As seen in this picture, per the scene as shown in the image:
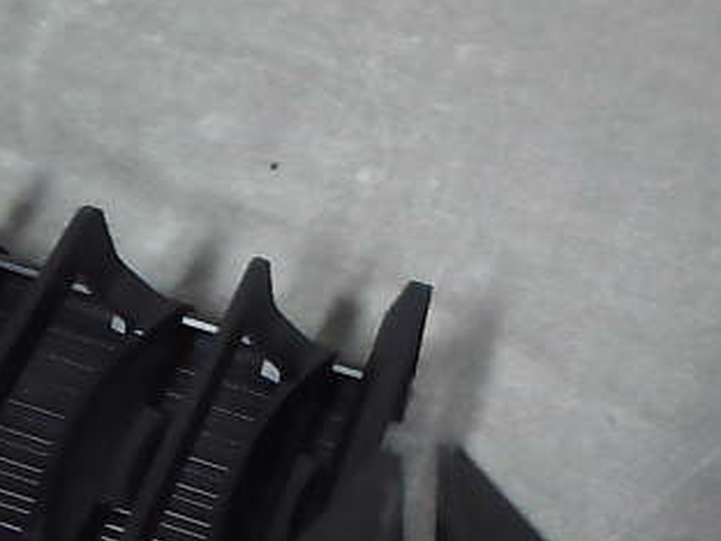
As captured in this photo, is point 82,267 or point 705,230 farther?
point 705,230

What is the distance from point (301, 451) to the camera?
363 mm

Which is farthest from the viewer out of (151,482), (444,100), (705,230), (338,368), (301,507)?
(444,100)

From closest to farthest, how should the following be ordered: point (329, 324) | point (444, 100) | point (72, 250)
1. point (72, 250)
2. point (329, 324)
3. point (444, 100)

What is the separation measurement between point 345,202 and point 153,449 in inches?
5.16

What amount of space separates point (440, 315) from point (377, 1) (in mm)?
175

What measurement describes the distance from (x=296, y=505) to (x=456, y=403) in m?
0.07

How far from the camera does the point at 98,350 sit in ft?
1.23

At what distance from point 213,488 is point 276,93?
0.19 meters

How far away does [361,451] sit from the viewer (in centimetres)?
29.7

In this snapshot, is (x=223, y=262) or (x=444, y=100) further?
(x=444, y=100)

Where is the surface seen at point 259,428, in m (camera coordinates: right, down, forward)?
(-0.033, 0.052, 0.350)

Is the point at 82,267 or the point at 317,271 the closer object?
the point at 82,267

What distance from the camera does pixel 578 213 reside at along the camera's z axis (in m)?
0.44

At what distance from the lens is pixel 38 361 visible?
38.0 centimetres

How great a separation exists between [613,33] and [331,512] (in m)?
0.44

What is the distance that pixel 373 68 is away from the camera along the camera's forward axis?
1.565ft

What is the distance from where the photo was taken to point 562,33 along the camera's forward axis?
49.6 cm

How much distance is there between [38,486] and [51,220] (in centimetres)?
12.1

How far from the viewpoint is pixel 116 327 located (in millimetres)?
375

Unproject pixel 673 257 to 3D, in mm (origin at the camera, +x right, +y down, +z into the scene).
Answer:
(131, -5, 430)

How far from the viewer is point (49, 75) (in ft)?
1.51

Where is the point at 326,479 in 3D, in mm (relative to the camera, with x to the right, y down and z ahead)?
(-11, 70, 352)
